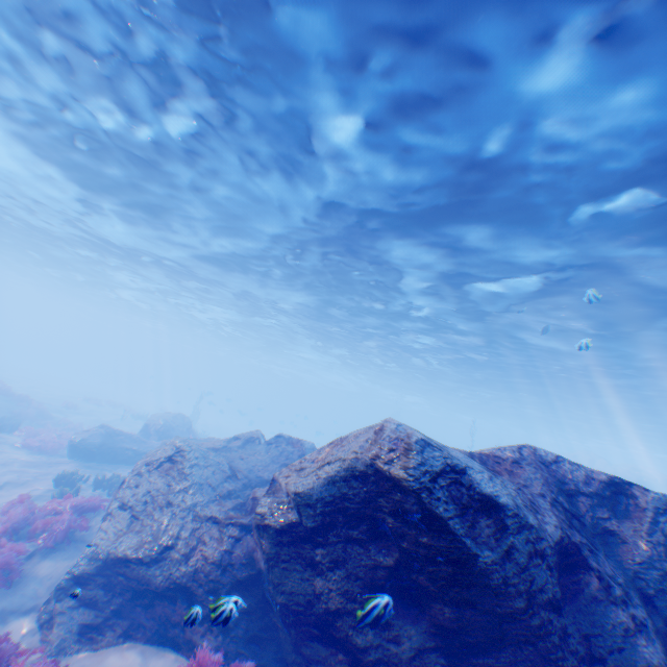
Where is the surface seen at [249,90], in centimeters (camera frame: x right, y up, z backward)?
(-223, 648, -888)

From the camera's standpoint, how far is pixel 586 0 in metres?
5.52

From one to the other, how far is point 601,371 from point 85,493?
28.4m

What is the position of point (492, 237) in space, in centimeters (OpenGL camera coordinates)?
(564, 342, -1183)

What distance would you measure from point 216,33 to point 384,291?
43.3 ft

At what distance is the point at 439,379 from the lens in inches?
1478

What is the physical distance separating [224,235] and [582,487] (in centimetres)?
1737

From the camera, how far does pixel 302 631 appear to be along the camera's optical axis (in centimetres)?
508

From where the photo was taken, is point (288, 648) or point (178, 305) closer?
point (288, 648)

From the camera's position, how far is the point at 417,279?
53.8 ft

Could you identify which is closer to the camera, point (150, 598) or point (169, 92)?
point (150, 598)

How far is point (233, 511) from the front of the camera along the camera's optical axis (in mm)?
7176

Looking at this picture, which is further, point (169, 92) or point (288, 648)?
point (169, 92)

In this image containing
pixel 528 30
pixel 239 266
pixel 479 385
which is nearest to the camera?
pixel 528 30

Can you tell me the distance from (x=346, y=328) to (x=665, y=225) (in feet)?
67.8

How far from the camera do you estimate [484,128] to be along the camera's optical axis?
26.6ft

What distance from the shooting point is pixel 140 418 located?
34.7m

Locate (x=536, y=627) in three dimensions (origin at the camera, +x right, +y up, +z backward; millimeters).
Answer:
(2310, -3355, -3801)

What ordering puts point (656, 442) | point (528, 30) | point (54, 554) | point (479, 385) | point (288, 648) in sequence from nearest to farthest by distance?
1. point (288, 648)
2. point (528, 30)
3. point (54, 554)
4. point (479, 385)
5. point (656, 442)

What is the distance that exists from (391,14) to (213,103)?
5.61m

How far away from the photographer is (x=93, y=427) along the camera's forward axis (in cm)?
1798

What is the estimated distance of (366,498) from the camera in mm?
4770

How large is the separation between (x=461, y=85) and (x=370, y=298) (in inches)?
529
